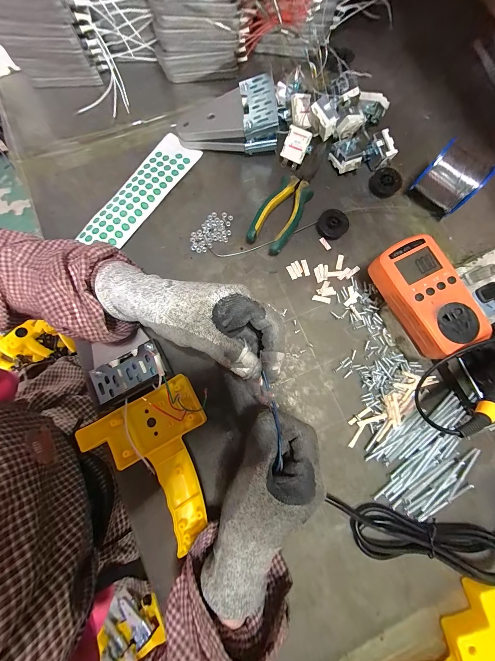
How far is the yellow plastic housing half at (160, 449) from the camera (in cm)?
26.8
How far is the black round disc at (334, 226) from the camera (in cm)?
33.6
